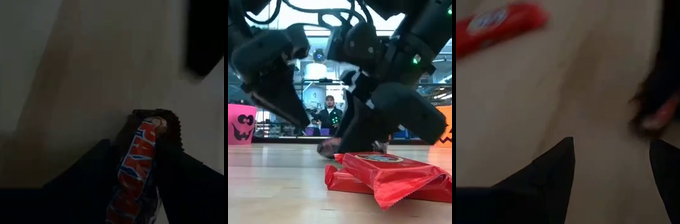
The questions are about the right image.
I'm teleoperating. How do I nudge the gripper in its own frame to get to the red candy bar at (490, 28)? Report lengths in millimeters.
103 millimetres left, 66 millimetres up, 92 millimetres forward
